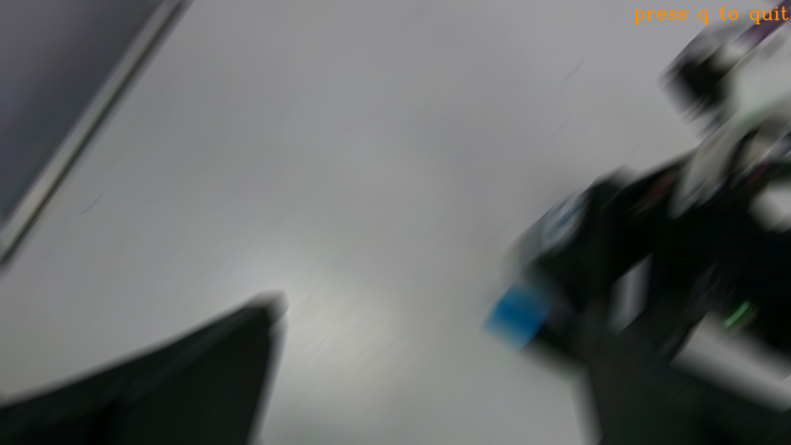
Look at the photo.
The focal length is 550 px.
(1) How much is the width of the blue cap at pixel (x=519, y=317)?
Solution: ~0.035 meters
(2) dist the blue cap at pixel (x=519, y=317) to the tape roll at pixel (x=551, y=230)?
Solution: ~0.071 meters
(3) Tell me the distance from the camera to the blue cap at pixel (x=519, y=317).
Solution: ~0.391 meters
